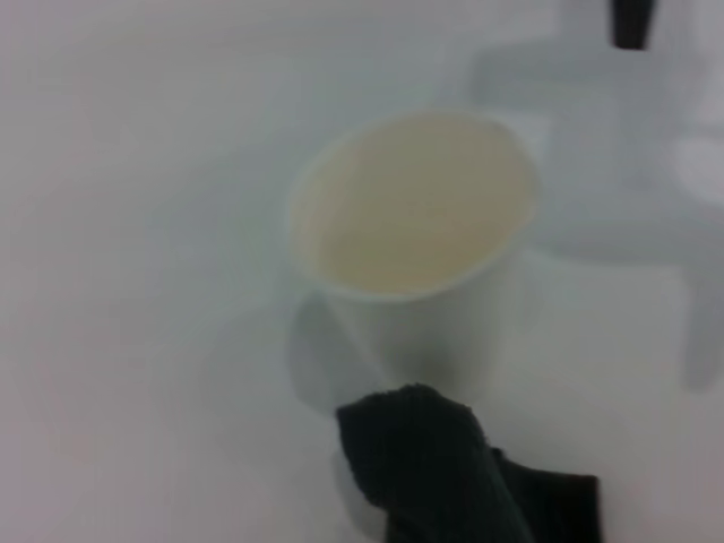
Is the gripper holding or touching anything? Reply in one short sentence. The dark fingertip at the bottom looks very close to an object's side, but it's unclear whether it is touching it.
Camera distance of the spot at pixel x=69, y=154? About 382mm.
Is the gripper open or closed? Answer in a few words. It appears open.
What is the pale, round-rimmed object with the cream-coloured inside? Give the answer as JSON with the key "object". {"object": "cup"}
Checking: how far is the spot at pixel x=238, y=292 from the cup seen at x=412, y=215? About 94mm.
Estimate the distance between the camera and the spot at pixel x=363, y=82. About 362mm.
